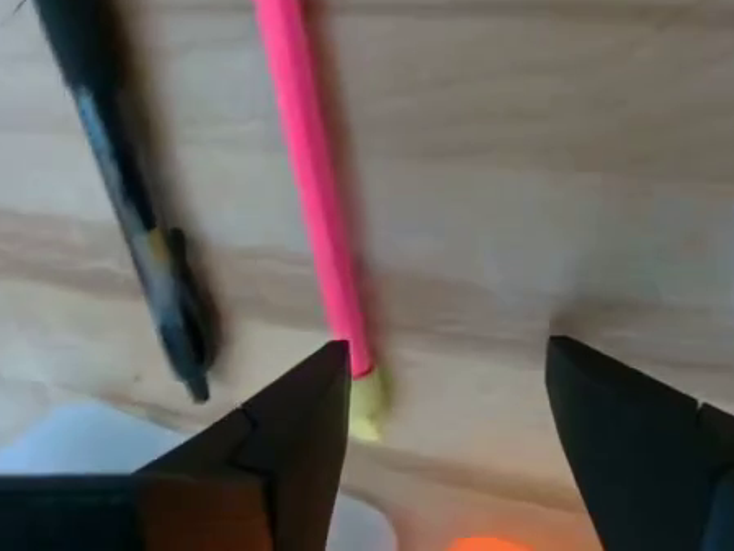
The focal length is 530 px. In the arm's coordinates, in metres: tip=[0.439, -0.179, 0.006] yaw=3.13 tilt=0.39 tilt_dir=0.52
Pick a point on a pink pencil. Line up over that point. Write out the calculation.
Pink pencil: at (347, 316)
Where the gripper would land: (445, 354)
Gap right in the image ≈ -0.017 m
Gap up in the image ≈ 0.012 m
Image right, in the arm's axes = (cos(yaw), sin(yaw)) = (cos(3.13), sin(3.13)) = (-1.000, 0.012)
Image up, in the arm's axes = (-sin(yaw), cos(yaw)) = (-0.012, -1.000)
Move = gap right × image right + gap up × image up = -0.017 × (-1.000, 0.012) + 0.012 × (-0.012, -1.000) = (0.017, -0.012) m
Target = tip + move = (0.439, -0.179) + (0.017, -0.012) = (0.456, -0.191) m
Length of the move = √(0.017² + (-0.012)²) = 0.021 m
Lined up before moving (within 0.02 m)? 0.021 ≥ 0.02, so no
